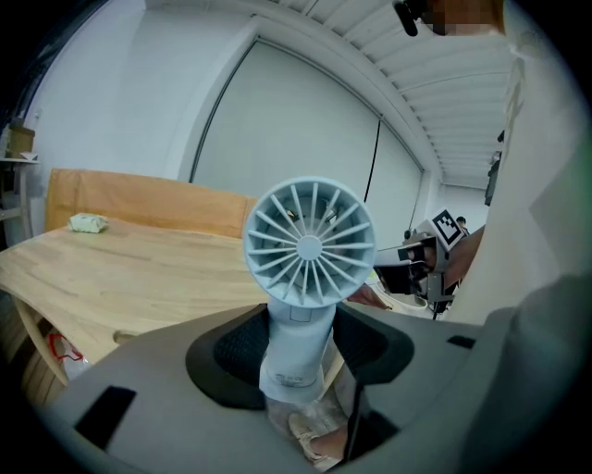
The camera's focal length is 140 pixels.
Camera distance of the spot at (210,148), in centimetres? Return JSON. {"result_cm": 85.7}
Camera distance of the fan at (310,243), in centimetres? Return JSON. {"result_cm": 6.6}
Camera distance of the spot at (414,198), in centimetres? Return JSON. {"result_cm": 237.2}
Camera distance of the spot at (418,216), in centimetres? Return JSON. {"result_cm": 242.2}
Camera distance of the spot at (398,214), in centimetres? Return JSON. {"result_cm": 212.4}
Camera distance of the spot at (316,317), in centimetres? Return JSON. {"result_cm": 7.7}
